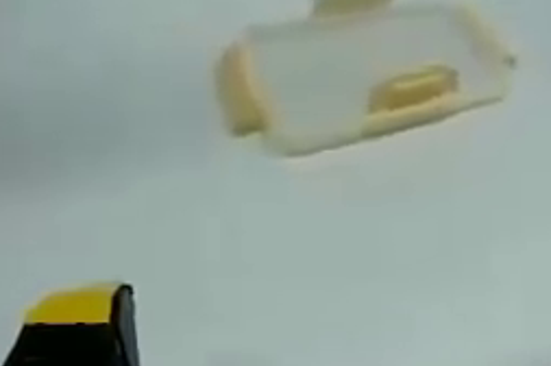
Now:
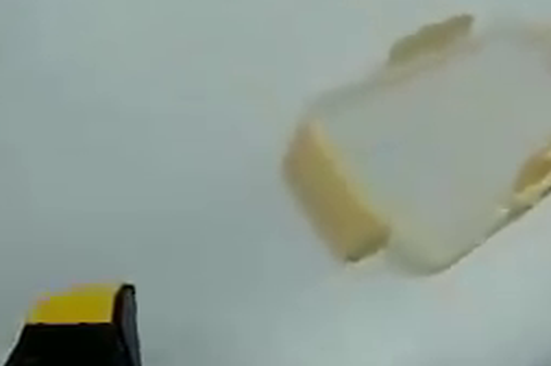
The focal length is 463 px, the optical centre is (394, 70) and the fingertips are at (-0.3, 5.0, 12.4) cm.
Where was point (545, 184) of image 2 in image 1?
[403, 114]
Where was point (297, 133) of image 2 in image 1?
[228, 49]
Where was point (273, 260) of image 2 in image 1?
[183, 126]
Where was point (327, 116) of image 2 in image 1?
[256, 42]
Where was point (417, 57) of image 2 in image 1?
[342, 13]
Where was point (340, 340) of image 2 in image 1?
[207, 186]
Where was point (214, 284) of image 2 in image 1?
[139, 135]
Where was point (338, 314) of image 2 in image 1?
[214, 173]
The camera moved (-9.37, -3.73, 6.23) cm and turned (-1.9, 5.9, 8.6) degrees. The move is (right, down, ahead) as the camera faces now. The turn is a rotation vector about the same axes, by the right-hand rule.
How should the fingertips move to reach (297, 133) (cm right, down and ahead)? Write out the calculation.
Same point in image 1: (228, 49)
Lens distortion: small
Corrected for the turn = (228, 49) rotated by (1.9, -5.9, -8.6) degrees = (169, 62)
Shift in x = 169 - 297 = -128 px
Pixels from centre = 169 - 394 = -225 px
Depth = (focal length × move right - pixels from centre × move ahead) / shift = (463 × (-9.37) - (-225) × 6.23) / (-128) = (-4338.31 - (-1401.75)) / (-128) = -2936.56 / (-128) = 22.9 cm
Right of the camera = (x - centre x) × depth / focal length = (297 - 394) × 22.9 / 463 = -4.8 cm
Down from the camera = (y - centre y) × depth / focal length = (133 - 70) × 22.9 / 463 = 3.1 cm
Offset = (right, down, depth) - fingertips = (-4.8, 3.1, 22.9) - (-0.3, 5.0, 12.4) = (-4.5, -1.9, 10.5) cm
Between the fingers? no
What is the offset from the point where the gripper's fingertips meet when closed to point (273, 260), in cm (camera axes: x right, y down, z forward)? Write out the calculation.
Same point in image 1: (183, 126)
Lens distortion: too large to triangulate
Depth ≈ 18.5 cm
Right of the camera ≈ -5.3 cm
Down from the camera ≈ 8.3 cm
Offset = (right, down, depth) - fingertips = (-5.3, 8.3, 18.5) - (-0.3, 5.0, 12.4) = (-5.0, 3.3, 6.1) cm
Between the fingers? no
